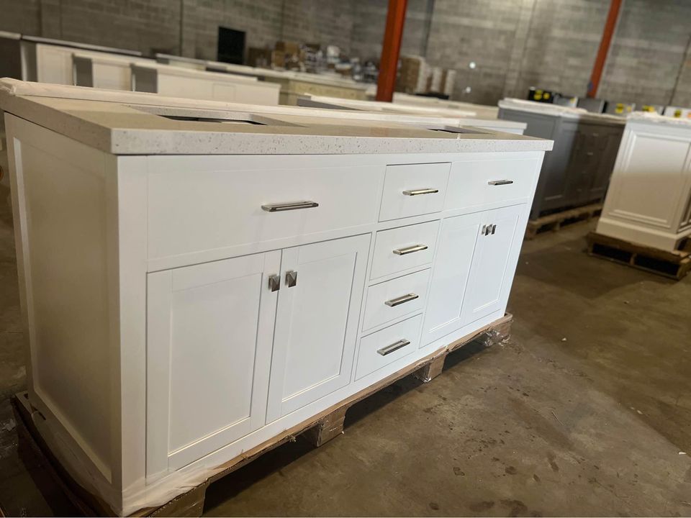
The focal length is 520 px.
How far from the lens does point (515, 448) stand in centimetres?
199

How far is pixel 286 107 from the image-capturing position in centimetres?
210

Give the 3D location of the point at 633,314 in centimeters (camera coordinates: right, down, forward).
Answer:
(194, 38, 348)

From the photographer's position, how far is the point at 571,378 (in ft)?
8.43

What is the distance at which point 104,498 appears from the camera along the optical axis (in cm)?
136

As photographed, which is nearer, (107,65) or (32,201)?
(32,201)

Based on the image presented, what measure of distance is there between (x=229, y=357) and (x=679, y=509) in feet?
5.37

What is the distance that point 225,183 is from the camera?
1.24 metres

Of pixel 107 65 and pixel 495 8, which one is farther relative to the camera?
pixel 495 8

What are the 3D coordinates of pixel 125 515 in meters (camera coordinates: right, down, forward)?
(-0.56, 0.65, 1.30)

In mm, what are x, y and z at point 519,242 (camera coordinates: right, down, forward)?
(895, -87, 2656)

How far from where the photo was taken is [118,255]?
1093 mm

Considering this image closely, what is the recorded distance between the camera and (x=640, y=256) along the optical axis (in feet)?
14.9

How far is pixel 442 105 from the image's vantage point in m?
6.92

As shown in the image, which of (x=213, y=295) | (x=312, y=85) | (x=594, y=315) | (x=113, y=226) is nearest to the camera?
(x=113, y=226)

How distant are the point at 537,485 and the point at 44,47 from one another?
6.13m

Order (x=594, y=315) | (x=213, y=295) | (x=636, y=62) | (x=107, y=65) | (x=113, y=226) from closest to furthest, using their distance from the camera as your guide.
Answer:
(x=113, y=226)
(x=213, y=295)
(x=594, y=315)
(x=107, y=65)
(x=636, y=62)

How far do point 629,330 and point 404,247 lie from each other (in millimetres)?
2095

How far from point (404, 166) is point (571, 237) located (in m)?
4.15

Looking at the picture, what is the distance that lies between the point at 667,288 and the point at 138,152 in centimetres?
427

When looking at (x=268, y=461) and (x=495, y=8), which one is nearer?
(x=268, y=461)

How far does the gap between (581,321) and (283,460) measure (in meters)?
2.30

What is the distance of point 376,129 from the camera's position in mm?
1836
